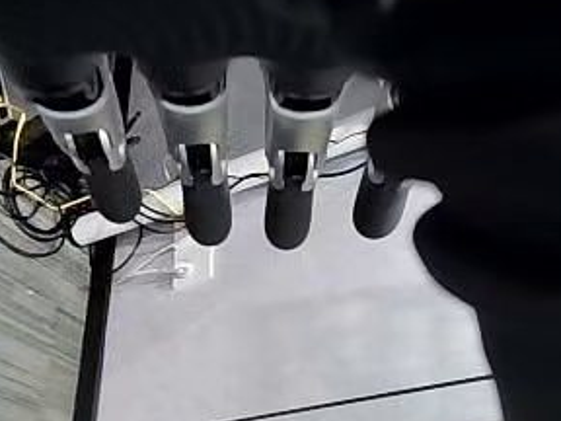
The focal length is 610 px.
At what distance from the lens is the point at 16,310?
96.5 cm

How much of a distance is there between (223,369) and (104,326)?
264 mm

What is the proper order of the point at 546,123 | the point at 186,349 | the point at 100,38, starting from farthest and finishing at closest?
the point at 186,349 → the point at 100,38 → the point at 546,123

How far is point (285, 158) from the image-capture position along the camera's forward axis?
15.0 cm

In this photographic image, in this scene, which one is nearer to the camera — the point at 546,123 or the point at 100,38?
the point at 546,123

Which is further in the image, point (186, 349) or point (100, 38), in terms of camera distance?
point (186, 349)

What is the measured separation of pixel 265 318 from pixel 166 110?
80.6 cm

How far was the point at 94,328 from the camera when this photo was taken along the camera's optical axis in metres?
1.062

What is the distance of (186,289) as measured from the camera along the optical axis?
3.378 ft

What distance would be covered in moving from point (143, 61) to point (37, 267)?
40.88 inches

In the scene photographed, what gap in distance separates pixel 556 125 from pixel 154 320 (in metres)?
1.014

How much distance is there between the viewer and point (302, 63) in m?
0.077

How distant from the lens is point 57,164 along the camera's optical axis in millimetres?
1081

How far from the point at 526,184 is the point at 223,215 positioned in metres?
0.136

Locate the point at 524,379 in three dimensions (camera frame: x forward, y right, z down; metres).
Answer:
(0.064, 0.026, 0.018)

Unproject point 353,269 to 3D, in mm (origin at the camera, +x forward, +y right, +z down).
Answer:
(927, 110, 91)

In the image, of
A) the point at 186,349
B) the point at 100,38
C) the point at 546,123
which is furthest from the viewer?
the point at 186,349

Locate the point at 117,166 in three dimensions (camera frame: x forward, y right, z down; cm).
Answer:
(16.8, -4.3, -1.1)

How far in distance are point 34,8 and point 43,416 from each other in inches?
39.62

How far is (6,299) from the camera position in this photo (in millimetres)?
955

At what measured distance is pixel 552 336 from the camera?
0.191 feet

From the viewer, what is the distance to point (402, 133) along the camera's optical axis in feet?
0.209
